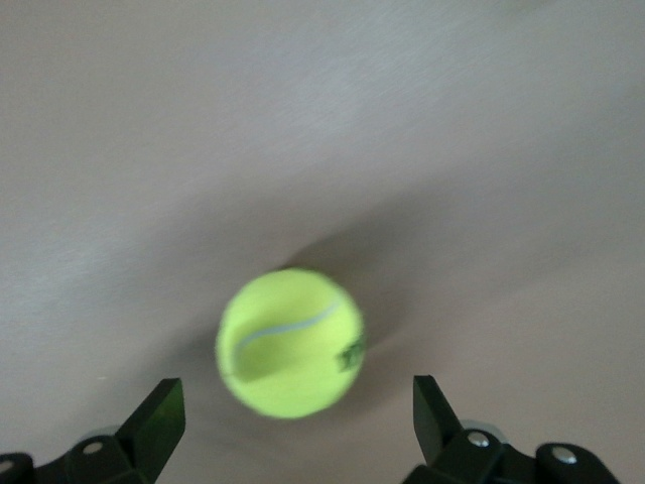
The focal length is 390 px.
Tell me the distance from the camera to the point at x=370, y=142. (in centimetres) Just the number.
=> 20.5
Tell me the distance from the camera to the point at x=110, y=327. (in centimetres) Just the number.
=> 22.3
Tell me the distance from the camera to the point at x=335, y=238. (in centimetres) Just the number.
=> 21.4
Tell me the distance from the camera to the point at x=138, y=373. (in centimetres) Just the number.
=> 22.8
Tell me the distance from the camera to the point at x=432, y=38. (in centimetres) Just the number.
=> 19.5
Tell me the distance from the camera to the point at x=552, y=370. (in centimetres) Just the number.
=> 23.0
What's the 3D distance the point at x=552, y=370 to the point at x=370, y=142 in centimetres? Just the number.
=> 17.2
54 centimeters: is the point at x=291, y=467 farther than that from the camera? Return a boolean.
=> false
